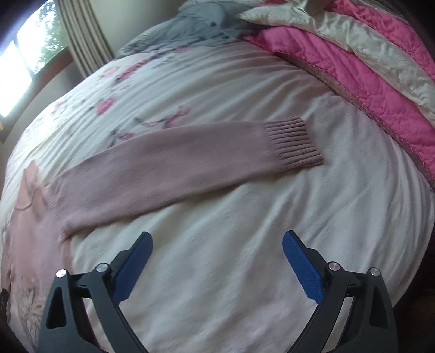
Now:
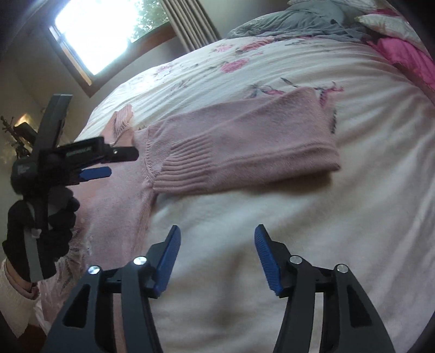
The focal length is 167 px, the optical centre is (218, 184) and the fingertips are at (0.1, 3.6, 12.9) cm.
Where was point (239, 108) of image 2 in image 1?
[103, 159]
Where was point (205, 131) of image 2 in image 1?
[85, 185]
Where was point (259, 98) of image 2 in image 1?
[114, 146]
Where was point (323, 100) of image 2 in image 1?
[163, 133]
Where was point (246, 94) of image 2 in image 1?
[107, 143]
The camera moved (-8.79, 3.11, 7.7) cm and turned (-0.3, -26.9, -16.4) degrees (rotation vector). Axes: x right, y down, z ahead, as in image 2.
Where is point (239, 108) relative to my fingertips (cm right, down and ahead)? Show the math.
In image 1: (103, 159)
Lens distortion: too large to triangulate
Depth by eye ≈ 23.8 cm
Right of the camera ≈ 3.4 cm
Down from the camera ≈ -11.8 cm
From the fingertips = (right, down, depth) − fingertips = (3.4, -11.8, 23.8) − (0.1, 3.6, 12.9) = (3.3, -15.4, 10.9) cm
Between the fingers? no
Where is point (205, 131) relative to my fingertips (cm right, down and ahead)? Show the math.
In image 1: (85, 185)
Lens distortion: too large to triangulate
Depth by eye ≈ 24.8 cm
Right of the camera ≈ -2.0 cm
Down from the camera ≈ -8.2 cm
From the fingertips = (right, down, depth) − fingertips = (-2.0, -8.2, 24.8) − (0.1, 3.6, 12.9) = (-2.1, -11.8, 11.9) cm
Between the fingers? no
